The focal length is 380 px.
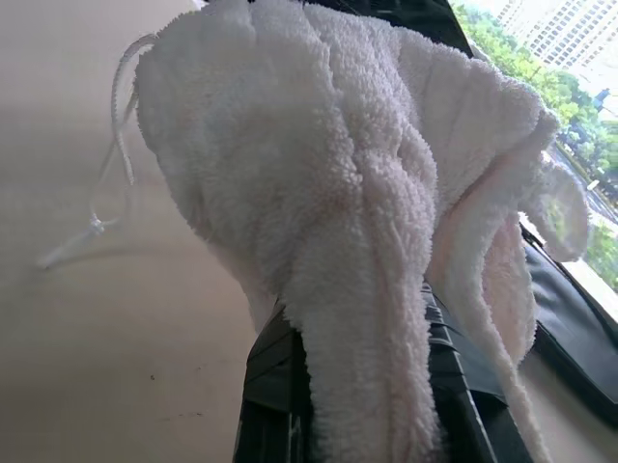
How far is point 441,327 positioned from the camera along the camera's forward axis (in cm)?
6.4

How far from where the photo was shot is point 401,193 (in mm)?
61

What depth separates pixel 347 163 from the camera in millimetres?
61

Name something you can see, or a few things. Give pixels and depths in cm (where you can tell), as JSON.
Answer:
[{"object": "cord", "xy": [115, 125]}, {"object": "towel", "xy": [319, 174], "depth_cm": 6.1}]

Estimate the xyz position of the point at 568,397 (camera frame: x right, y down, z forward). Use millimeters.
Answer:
(231, 146, 331)

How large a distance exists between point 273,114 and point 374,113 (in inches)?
0.69

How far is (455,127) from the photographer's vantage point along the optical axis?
0.106 metres

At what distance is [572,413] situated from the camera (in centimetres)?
32.0

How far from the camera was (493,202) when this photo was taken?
10.2 cm

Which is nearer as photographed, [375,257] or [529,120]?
[375,257]

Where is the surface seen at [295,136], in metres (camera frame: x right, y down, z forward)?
(-0.001, -0.016, 0.065)

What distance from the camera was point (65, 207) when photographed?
193 millimetres

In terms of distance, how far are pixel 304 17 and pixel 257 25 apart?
0.39 inches

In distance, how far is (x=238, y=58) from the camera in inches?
2.96

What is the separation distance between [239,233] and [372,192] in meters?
0.025

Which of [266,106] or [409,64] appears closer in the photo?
[266,106]

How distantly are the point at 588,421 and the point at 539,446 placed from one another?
1.092 feet
